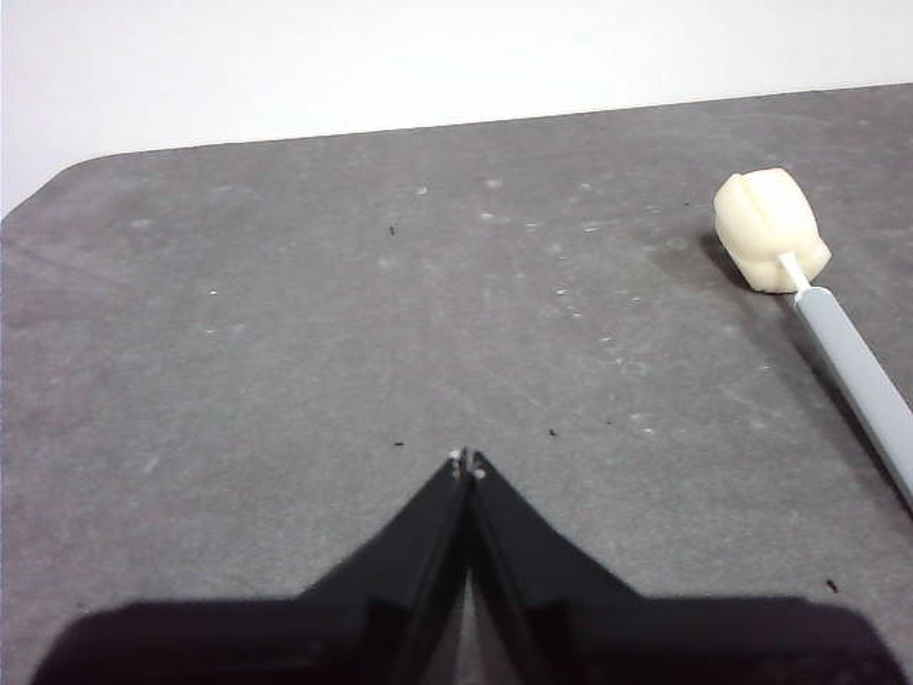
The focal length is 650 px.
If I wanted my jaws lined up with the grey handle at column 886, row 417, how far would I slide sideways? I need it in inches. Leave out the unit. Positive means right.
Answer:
+7.1
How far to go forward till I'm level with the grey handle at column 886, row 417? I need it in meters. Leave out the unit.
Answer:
0.135
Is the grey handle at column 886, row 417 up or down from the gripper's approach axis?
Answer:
down
